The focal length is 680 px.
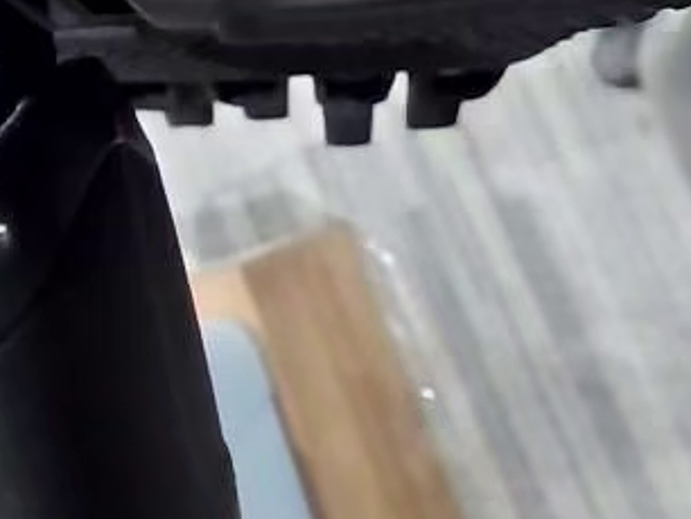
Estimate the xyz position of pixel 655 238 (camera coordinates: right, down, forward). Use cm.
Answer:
(29.0, -2.3, 71.4)

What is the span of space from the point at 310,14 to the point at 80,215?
2.8cm

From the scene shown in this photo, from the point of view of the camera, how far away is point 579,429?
32.32 inches

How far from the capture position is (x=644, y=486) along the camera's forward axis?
2.667ft

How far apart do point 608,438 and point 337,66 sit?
0.81 metres

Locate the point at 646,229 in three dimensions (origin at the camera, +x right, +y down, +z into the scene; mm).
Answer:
(283, -32, 714)

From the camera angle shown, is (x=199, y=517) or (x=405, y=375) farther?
(x=405, y=375)

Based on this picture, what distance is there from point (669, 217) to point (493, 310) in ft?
0.65

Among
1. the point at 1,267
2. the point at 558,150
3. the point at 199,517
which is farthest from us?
the point at 558,150

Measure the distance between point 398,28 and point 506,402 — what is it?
816mm

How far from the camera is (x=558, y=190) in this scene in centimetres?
72.9

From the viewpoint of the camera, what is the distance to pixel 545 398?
822 mm

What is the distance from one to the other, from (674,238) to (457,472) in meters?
0.38

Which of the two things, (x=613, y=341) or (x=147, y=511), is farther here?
(x=613, y=341)

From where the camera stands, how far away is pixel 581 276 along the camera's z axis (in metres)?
0.76

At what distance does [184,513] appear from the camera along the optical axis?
79 millimetres

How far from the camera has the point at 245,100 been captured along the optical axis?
9.6 centimetres

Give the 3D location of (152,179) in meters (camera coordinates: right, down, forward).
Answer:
(-0.022, -0.009, 0.074)

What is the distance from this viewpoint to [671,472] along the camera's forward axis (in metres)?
0.80

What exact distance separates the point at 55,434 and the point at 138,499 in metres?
0.01

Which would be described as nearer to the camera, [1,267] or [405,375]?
[1,267]

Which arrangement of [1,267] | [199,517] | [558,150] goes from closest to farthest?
[1,267]
[199,517]
[558,150]

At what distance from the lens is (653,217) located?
2.319ft
